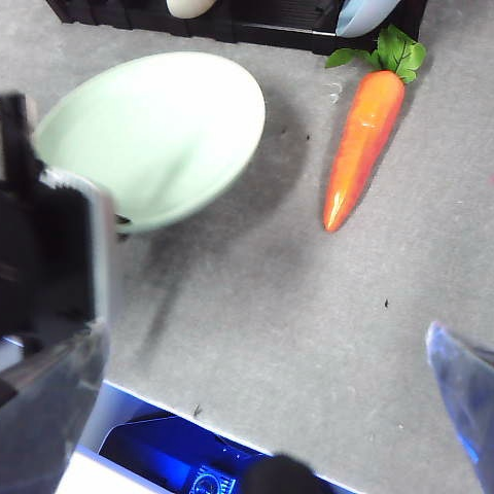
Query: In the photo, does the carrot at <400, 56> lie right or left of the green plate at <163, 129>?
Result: Right
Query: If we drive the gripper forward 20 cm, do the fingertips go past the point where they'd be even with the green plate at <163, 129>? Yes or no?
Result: No
